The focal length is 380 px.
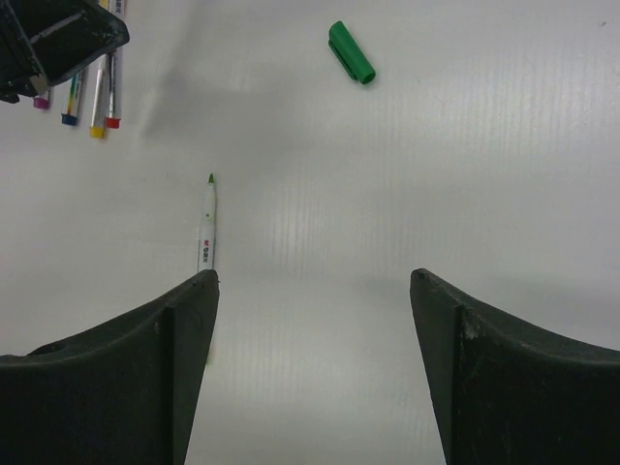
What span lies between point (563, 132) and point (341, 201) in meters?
0.127

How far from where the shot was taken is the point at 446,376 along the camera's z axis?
110 millimetres

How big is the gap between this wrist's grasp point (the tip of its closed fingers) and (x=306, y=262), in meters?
0.096

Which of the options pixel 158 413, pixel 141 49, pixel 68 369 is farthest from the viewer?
pixel 141 49

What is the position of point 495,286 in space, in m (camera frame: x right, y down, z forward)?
(0.099, 0.027, 0.209)

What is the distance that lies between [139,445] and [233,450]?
19.8 centimetres

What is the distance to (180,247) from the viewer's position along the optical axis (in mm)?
277

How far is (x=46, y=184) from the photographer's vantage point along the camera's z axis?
1.064 ft

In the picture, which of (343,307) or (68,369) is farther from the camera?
(343,307)

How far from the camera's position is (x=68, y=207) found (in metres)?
0.315

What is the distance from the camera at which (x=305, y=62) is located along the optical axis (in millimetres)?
251

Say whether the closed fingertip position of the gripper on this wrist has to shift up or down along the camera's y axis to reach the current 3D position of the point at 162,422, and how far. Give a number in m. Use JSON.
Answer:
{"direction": "down", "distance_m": 0.031}

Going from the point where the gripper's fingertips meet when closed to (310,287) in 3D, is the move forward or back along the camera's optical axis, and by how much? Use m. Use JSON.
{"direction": "forward", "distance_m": 0.094}

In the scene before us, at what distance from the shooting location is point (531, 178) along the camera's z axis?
206 mm

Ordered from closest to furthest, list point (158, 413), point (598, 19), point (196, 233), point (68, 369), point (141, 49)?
point (68, 369)
point (158, 413)
point (598, 19)
point (196, 233)
point (141, 49)

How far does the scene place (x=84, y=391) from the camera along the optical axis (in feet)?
0.210

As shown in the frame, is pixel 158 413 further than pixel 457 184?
No

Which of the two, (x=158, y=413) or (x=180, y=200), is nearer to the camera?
(x=158, y=413)

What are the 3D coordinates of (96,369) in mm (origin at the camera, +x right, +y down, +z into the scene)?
(-40, 24, 68)

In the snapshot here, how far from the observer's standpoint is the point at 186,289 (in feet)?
0.390

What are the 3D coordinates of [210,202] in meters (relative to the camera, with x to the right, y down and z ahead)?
(-0.074, -0.024, 0.265)

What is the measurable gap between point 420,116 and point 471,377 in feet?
0.568

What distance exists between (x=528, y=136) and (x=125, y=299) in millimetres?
296

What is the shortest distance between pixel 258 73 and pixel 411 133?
11.5 centimetres

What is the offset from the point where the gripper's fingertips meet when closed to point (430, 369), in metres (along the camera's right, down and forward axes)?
(0.039, 0.028, -0.025)

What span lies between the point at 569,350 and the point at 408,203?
16.2cm

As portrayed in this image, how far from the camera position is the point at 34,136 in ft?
1.090
